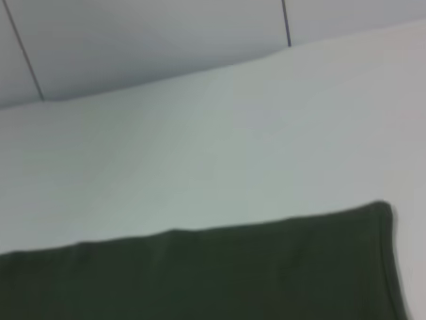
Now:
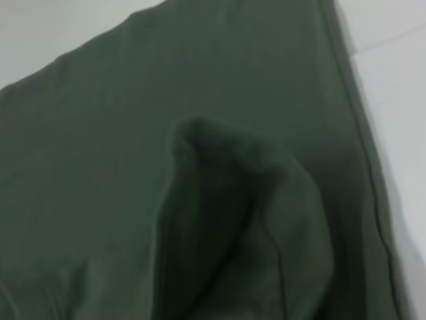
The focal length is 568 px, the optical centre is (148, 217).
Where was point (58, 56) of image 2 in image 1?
[79, 242]
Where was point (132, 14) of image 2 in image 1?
[170, 230]
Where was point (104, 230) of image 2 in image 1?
out of view
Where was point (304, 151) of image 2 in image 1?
out of view
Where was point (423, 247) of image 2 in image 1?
out of view
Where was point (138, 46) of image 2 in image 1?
[174, 267]
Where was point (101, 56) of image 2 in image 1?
[129, 260]
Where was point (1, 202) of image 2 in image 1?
out of view
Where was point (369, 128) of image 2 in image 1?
out of view
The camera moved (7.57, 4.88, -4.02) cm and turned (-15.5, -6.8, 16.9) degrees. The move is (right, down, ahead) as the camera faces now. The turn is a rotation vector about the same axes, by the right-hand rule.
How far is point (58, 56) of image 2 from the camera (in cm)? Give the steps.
In image 1: (79, 242)
Lens distortion: small
Without the rotation = (79, 242) rotated by (15.5, 6.8, -16.9) degrees = (133, 98)
Shift in x = 133 - 58 = 75 px
Pixels from centre = 133 - 148 = -15 px
Depth = (focal length × move right - pixels from centre × move ahead) / shift = (568 × 7.57 - (-15) × (-4.02)) / 75 = (4299.76 - 60.3) / 75 = 4239.46 / 75 = 56.5 cm
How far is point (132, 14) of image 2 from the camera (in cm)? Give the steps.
In image 1: (170, 230)
Lens distortion: small
Without the rotation = (170, 230) rotated by (15.5, 6.8, -16.9) degrees = (219, 57)
Shift in x = 219 - 132 = 87 px
Pixels from centre = 219 - 148 = 71 px
Depth = (focal length × move right - pixels from centre × move ahead) / shift = (568 × 7.57 - 71 × (-4.02)) / 87 = (4299.76 - (-285.42)) / 87 = 4585.18 / 87 = 52.7 cm
